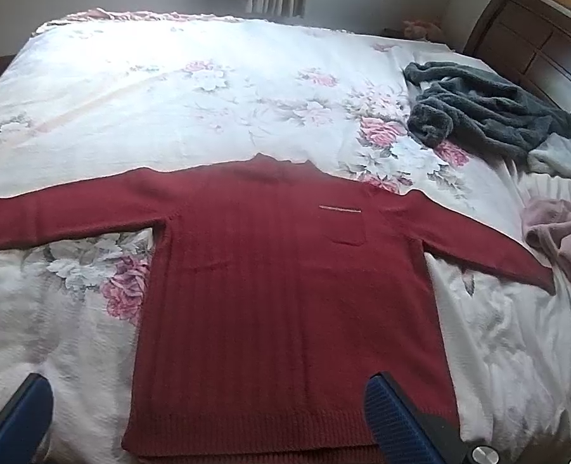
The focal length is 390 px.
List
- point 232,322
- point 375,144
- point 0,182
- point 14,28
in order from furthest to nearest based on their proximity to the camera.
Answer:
point 14,28 → point 375,144 → point 0,182 → point 232,322

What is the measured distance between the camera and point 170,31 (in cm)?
129.2

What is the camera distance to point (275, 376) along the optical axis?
1.594ft

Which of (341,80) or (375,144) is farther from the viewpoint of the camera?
(341,80)

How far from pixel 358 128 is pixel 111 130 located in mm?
629

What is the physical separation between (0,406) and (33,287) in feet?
0.630

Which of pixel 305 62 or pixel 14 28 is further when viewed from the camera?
pixel 14 28

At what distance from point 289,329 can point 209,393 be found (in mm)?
150

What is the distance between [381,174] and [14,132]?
87.6cm

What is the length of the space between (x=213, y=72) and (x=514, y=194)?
3.128 ft

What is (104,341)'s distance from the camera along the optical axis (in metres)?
0.457

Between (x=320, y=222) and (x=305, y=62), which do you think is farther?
(x=305, y=62)

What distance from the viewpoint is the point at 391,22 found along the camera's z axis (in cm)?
203.4

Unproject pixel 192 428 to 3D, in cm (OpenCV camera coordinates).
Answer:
(-10.3, 23.3, 41.0)

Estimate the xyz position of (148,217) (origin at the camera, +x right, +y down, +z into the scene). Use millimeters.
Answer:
(-227, -26, 621)

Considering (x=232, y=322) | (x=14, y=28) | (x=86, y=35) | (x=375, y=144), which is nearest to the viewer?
(x=232, y=322)

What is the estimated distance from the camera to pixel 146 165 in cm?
74.7

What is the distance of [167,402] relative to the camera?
421 mm

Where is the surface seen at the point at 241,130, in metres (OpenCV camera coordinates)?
(-0.102, -0.246, 0.922)

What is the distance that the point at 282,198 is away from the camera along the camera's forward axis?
742mm

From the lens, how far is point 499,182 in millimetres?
975

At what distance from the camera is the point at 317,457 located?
424 mm

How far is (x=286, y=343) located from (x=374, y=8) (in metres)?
2.115
